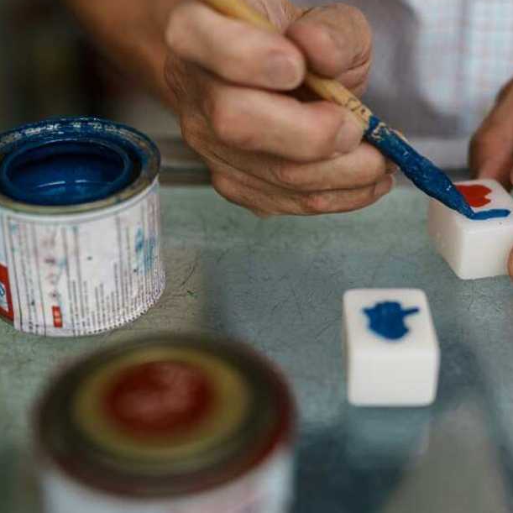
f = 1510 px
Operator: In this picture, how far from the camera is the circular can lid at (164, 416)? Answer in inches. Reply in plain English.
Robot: The circular can lid at (164, 416) sits 18.5 in from the camera.
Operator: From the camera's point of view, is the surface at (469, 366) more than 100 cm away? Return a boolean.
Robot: False
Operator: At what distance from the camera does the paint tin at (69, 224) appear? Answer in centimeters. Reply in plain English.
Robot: The estimated depth of the paint tin at (69, 224) from the camera is 53.2 cm.
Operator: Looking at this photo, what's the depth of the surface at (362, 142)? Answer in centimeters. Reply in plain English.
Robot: Along the camera's viewing axis, the surface at (362, 142) is 58.8 cm out.
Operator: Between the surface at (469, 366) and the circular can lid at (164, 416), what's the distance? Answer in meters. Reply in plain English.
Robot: Between the surface at (469, 366) and the circular can lid at (164, 416), the distance is 0.136 m.
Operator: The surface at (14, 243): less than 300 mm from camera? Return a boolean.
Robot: False
